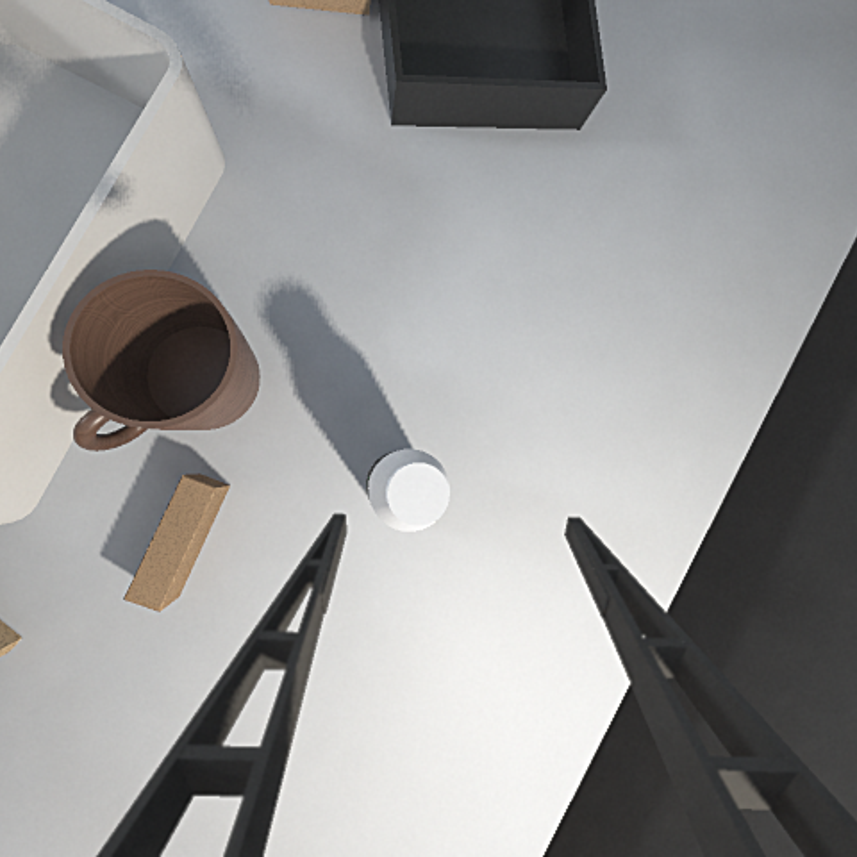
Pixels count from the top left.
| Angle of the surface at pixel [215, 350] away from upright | 90 degrees |
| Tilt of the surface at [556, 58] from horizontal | 0 degrees |
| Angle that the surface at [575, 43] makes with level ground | 88 degrees |
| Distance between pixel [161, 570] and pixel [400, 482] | 0.167m |
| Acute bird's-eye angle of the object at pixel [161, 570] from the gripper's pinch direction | 69 degrees |
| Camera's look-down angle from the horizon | 79 degrees |
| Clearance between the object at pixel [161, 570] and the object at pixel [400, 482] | 0.093m |
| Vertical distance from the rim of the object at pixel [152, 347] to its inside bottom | 0.071m |
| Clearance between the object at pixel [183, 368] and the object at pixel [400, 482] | 0.090m |
